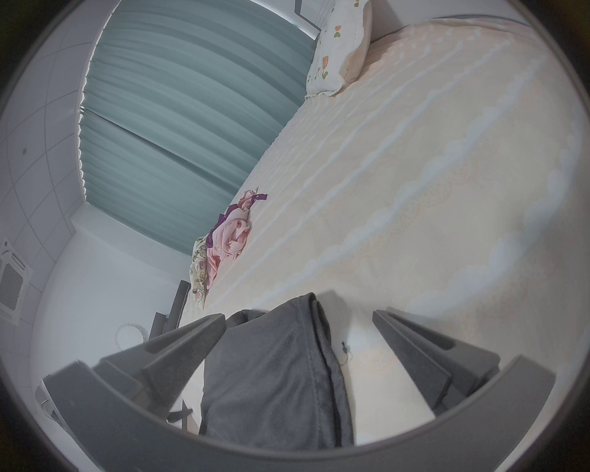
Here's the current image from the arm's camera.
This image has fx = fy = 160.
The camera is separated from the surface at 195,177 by 149 cm.
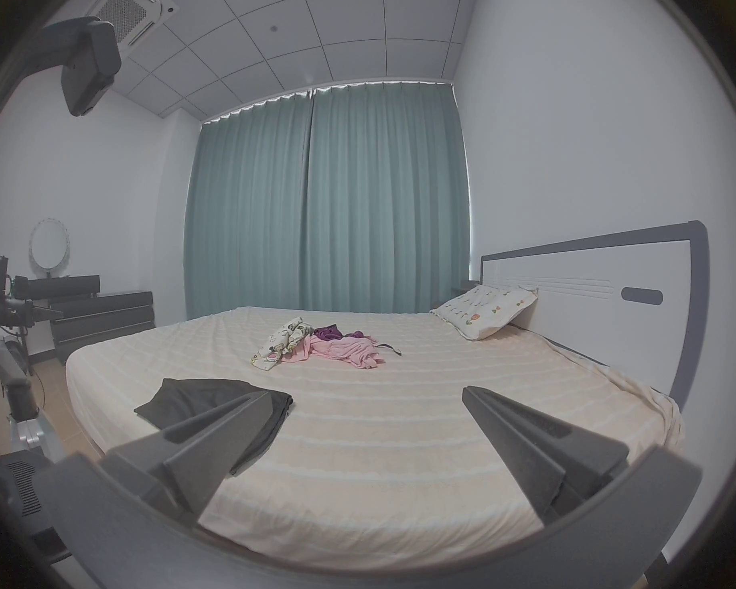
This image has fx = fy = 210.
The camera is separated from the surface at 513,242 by 111 cm.
